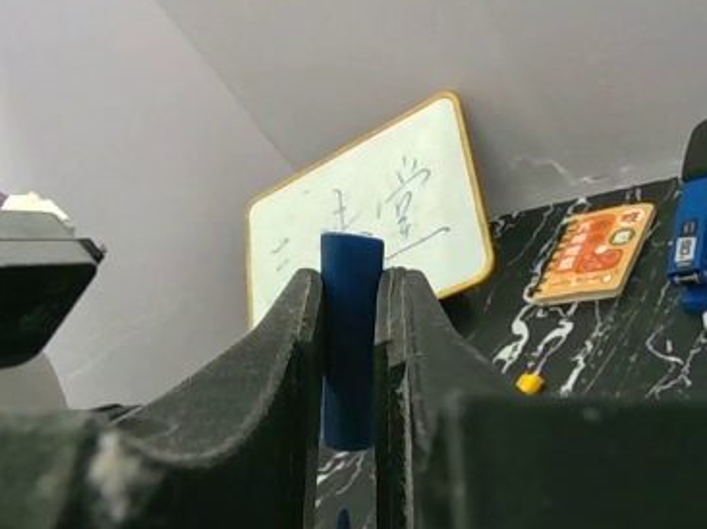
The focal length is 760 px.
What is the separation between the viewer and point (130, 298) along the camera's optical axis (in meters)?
0.859

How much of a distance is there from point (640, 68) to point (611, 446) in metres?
0.641

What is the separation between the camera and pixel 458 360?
9.5 cm

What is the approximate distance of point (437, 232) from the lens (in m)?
0.705

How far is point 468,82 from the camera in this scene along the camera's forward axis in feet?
2.403

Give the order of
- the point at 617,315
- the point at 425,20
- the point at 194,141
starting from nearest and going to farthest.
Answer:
1. the point at 617,315
2. the point at 425,20
3. the point at 194,141

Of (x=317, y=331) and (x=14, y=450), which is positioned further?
(x=317, y=331)

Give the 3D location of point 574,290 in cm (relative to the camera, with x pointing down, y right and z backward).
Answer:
(2.0, 17.1, -58.2)

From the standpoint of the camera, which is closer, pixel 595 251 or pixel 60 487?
pixel 60 487

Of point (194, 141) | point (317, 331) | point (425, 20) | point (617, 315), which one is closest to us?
point (317, 331)

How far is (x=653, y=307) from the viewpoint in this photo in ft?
1.705

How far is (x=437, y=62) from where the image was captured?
2.416 feet

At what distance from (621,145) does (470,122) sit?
160mm

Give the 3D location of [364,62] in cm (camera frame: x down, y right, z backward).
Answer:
(-21.5, 1.2, -79.5)

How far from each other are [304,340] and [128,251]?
2.612ft

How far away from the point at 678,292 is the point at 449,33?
332 millimetres

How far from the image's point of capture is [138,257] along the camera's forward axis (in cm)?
86.7

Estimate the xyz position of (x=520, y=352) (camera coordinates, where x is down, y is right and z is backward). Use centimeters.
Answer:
(6.7, 12.9, -58.5)

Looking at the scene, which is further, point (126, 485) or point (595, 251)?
point (595, 251)

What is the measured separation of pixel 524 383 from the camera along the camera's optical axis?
0.545 metres

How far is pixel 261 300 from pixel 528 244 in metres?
0.298

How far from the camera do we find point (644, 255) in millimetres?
575

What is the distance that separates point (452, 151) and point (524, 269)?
0.135 metres
